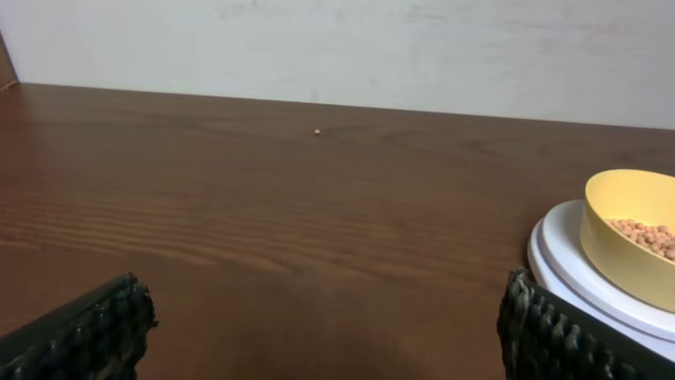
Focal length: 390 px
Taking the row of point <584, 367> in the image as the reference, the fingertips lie above it.
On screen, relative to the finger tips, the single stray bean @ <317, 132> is higher.
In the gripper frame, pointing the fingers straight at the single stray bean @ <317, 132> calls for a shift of 0.7 in to the left and 4.9 in down.
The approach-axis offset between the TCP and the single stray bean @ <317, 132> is 16.6 in.
